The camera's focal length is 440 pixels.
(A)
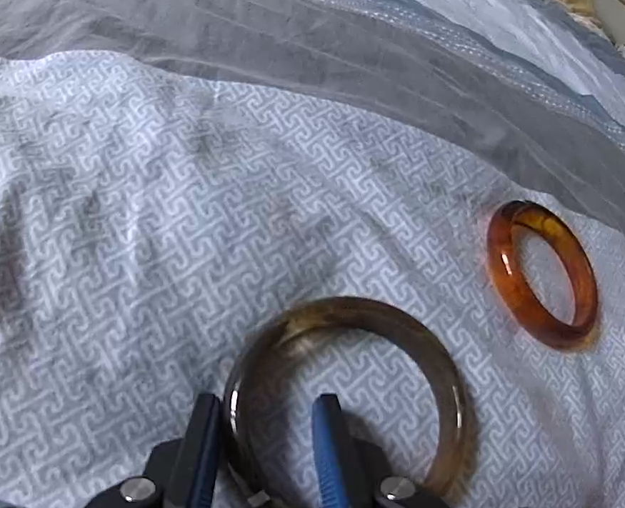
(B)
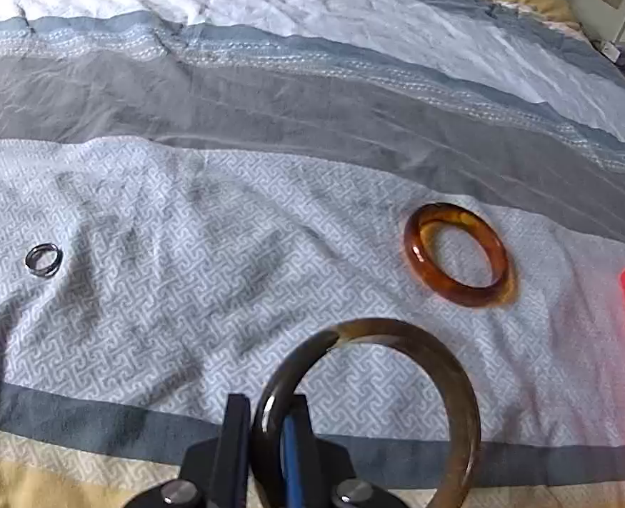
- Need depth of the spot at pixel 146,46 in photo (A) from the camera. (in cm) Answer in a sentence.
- The spot at pixel 146,46 in photo (A) appears at a camera distance of 19.0 centimetres.
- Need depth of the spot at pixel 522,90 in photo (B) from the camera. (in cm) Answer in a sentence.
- The spot at pixel 522,90 in photo (B) appears at a camera distance of 52.1 centimetres.
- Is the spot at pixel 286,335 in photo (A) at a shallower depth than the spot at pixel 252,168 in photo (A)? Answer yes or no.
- Yes
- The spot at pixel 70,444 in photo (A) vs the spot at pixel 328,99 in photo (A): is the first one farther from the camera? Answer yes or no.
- No
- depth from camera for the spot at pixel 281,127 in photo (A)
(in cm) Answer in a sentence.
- The photo places the spot at pixel 281,127 in photo (A) at a depth of 17.8 centimetres.
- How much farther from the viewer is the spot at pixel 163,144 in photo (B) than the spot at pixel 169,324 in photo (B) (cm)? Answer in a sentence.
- How much farther the spot at pixel 163,144 in photo (B) is than the spot at pixel 169,324 in photo (B) from the camera: 8.2 centimetres.
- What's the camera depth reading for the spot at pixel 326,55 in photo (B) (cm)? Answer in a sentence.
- The spot at pixel 326,55 in photo (B) lies at roughly 43.5 centimetres from the camera.
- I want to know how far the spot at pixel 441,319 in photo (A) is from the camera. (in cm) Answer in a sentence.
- The distance from the camera to the spot at pixel 441,319 in photo (A) is 15.0 centimetres.
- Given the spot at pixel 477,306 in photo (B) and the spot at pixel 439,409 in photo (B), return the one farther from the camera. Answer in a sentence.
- When the spot at pixel 477,306 in photo (B) and the spot at pixel 439,409 in photo (B) are compared by camera distance, the farther is the spot at pixel 477,306 in photo (B).
